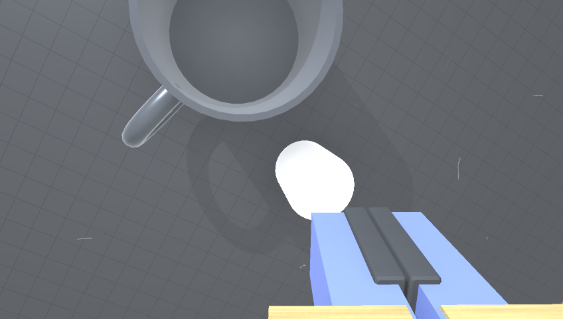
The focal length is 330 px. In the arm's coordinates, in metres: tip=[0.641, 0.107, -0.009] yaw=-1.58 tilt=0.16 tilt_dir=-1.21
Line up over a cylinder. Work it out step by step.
Cylinder: at (313, 179)
Where the gripper would land: (298, 168)
Gap right in the image ≈ 0.008 m
Gap up in the image ≈ -0.007 m
Image right, in the arm's axes = (cos(yaw), sin(yaw)) = (cos(-1.58), sin(-1.58)) = (-0.009, -1.000)
Image up, in the arm's axes = (-sin(yaw), cos(yaw)) = (1.000, -0.009)
Move = gap right · image right + gap up · image up = 0.008 · (-0.009, -1.000) + (-0.007) · (1.000, -0.009) = (-0.007, -0.008) m
Goal = tip + move = (0.641, 0.107) + (-0.007, -0.008) = (0.634, 0.099) m
Length of the move = √((-0.007)² + (-0.008)²) = 0.011 m
Lined up before the move (within 0.02 m)? 0.011 < 0.02, so yes
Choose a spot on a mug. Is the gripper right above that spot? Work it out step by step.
Mug: at (231, 56)
Where the gripper would land: (298, 168)
Gap right in the image ≈ -0.034 m
Gap up in the image ≈ 0.061 m
Image right, in the arm's axes = (cos(yaw), sin(yaw)) = (cos(-1.58), sin(-1.58)) = (-0.009, -1.000)
Image up, in the arm's axes = (-sin(yaw), cos(yaw)) = (1.000, -0.009)
Move = gap right · image right + gap up · image up = -0.034 · (-0.009, -1.000) + 0.061 · (1.000, -0.009) = (0.061, 0.033) m
Goal = tip + move = (0.641, 0.107) + (0.061, 0.033) = (0.702, 0.140) m
Length of the move = √(0.061² + 0.033²) = 0.069 m
Lined up (within 0.02 m)? 0.069 ≥ 0.02, so no
